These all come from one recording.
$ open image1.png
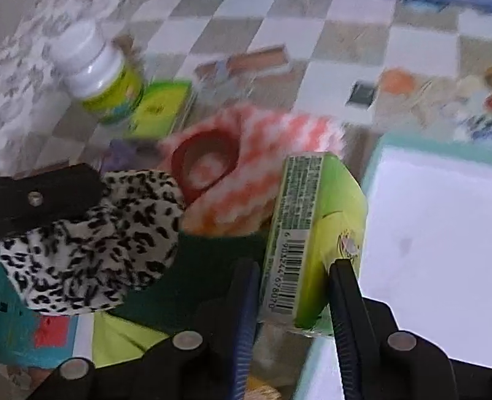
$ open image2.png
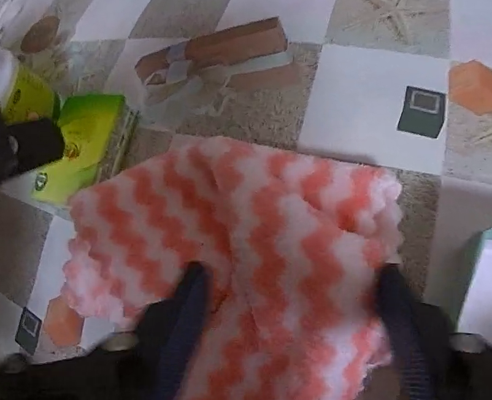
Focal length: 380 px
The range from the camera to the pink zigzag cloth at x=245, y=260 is one hundred twenty-four millimetres.
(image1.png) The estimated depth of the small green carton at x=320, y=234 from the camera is one hundred twenty millimetres.
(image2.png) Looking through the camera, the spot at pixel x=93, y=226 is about one hundred fifty-six millimetres away.
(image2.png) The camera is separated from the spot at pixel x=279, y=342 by one hundred twenty-one millimetres.
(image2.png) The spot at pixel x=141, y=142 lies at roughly two hundred two millimetres from the camera.
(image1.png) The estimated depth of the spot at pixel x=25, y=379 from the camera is two hundred sixty-eight millimetres.
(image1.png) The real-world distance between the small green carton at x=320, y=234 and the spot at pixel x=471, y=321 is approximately one hundred fifty-two millimetres.
